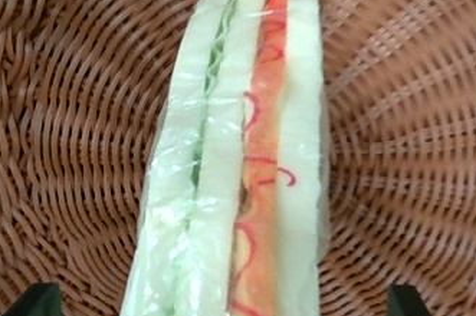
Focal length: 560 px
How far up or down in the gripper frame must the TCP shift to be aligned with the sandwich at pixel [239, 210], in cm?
2.7 cm up
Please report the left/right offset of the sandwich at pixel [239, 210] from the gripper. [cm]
0.4 cm right
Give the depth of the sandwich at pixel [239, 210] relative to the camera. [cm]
15.3 cm
